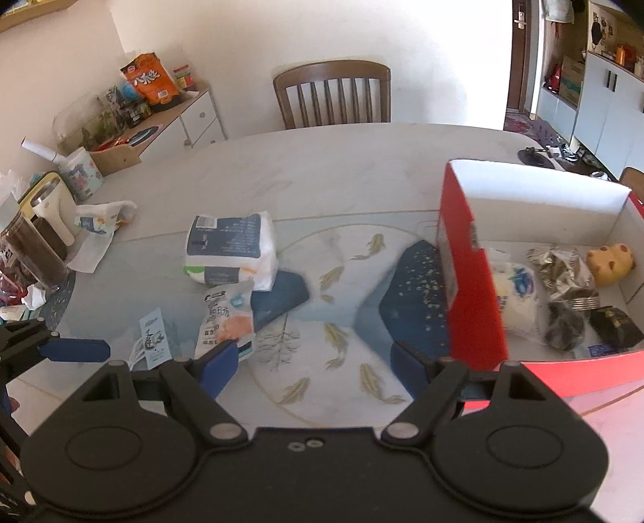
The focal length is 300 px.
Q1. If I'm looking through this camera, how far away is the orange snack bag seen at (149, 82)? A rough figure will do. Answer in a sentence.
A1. The scene depth at the orange snack bag seen at (149, 82) is 32 inches.

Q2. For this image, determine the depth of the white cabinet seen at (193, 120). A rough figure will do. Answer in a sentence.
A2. Seen from the camera, the white cabinet seen at (193, 120) lies at a depth of 37 inches.

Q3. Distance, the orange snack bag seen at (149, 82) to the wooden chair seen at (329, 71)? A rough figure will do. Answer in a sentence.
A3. The direct distance between the orange snack bag seen at (149, 82) and the wooden chair seen at (329, 71) works out to 27 inches.

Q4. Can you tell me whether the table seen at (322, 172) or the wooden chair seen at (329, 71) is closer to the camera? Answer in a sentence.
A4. In the comparison between the table seen at (322, 172) and the wooden chair seen at (329, 71), the closer to the camera is the table.

